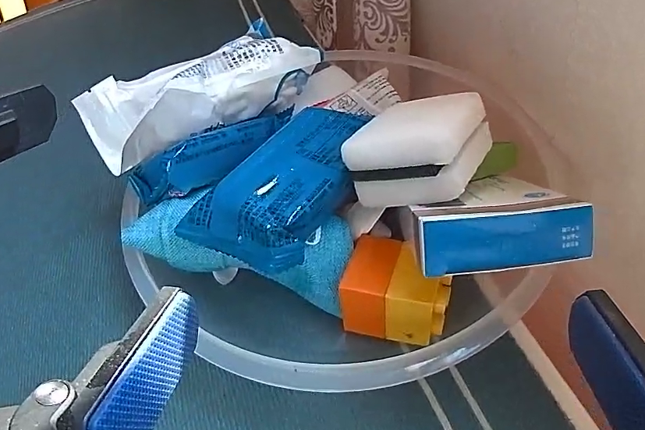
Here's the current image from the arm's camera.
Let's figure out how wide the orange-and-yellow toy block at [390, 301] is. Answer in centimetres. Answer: 4.3 cm.
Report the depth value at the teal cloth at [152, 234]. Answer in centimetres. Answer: 18.9 cm.
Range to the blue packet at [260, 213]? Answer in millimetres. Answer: 172 mm.
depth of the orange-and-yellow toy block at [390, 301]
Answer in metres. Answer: 0.181 m.
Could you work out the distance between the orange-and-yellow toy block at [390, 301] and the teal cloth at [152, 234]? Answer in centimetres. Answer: 10.5 cm.
